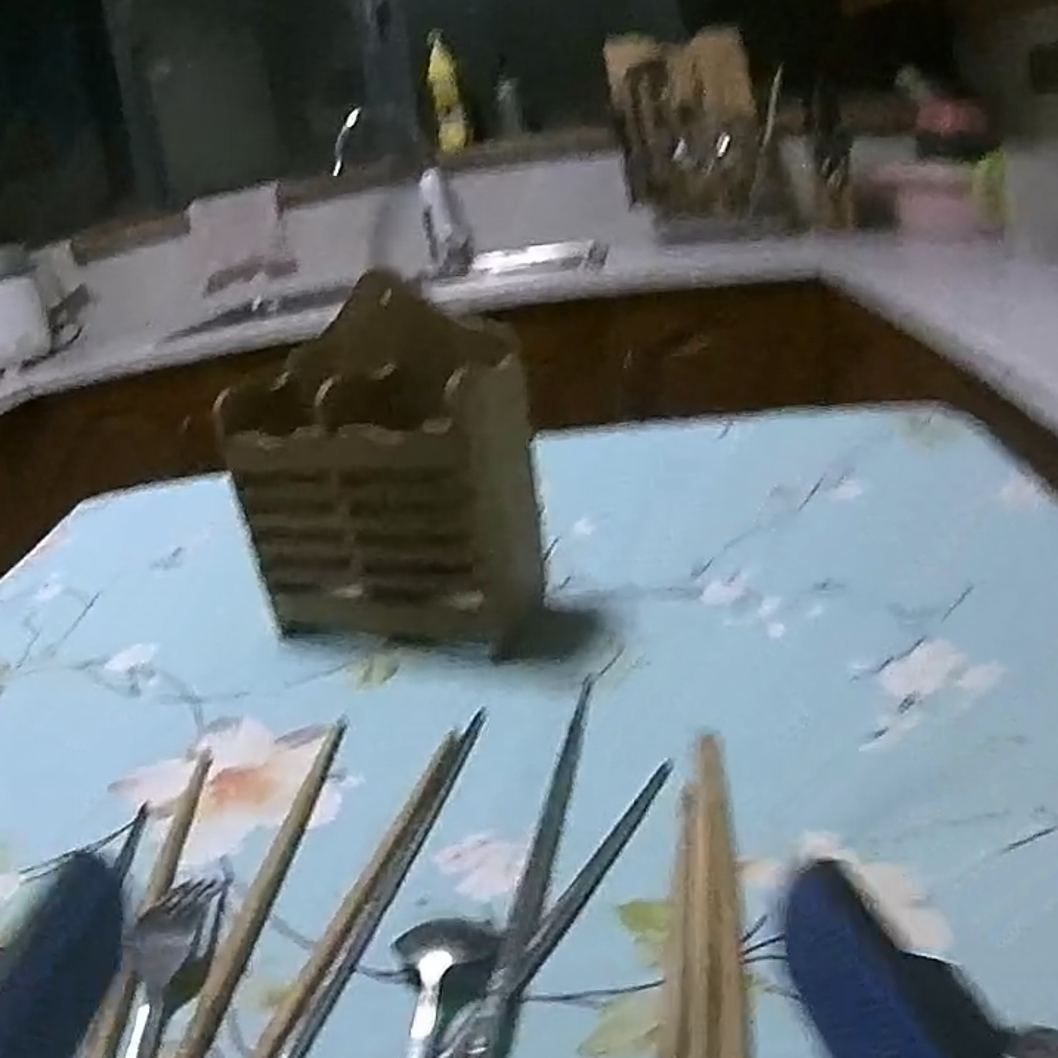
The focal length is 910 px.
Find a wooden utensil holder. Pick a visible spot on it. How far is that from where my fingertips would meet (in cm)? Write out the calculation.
Where the fingertips would meet: pixel (457, 865), depth ≈ 12.9 cm
Wooden utensil holder: pixel (384, 483), depth ≈ 42.2 cm
Ahead = object depth - fingertip depth = 42.2 - 12.9 = 29.3 cm
Right of the fingertips ≈ -3.2 cm
Down from the fingertips ≈ -9.7 cm
Total distance = √(ahead² + right² + down²) = √(29.3² + (-3.2)² + (-9.7)²) = 31.0 cm
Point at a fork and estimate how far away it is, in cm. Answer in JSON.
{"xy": [172, 937], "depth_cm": 29.8}
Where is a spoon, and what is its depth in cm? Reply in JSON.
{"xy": [449, 956], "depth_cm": 26.9}
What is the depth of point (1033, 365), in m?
0.567
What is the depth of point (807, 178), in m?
1.578
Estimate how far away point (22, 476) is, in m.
1.559
